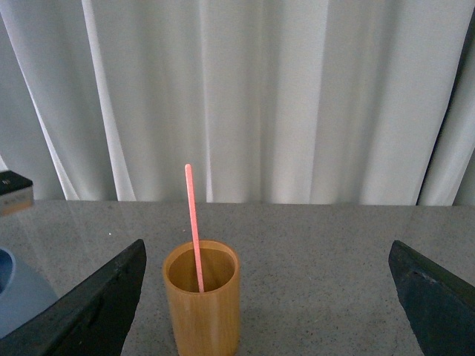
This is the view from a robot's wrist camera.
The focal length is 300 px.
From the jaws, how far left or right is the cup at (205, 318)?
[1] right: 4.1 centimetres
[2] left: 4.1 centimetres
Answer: 2
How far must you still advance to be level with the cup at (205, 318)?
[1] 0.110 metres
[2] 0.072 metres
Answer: 1
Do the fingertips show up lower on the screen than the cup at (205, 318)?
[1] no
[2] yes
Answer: 1
